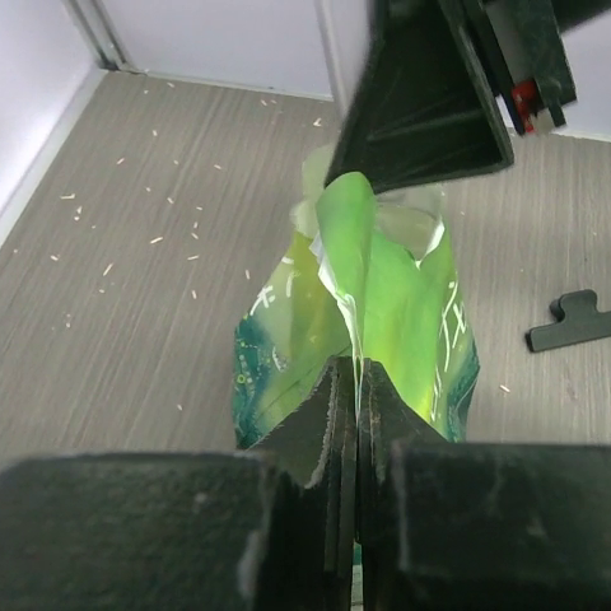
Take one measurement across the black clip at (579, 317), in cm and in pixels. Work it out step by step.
True size ≈ 4.4 cm
Opposite edges: (574, 293), (584, 341)
Size in the image = √((584 - 574)² + (341 - 293)²) = 49 px
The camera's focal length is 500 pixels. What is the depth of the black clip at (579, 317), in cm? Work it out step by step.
Depth = focal length × true size / size in the image = 500 × 4.4 / 49 = 44.9 cm
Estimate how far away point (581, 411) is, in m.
0.41
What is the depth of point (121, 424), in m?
0.41
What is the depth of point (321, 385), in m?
0.12
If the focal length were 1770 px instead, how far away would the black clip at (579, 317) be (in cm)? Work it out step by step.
Depth = focal length × true size / size in the image = 1770 × 4.4 / 49 = 158.9 cm
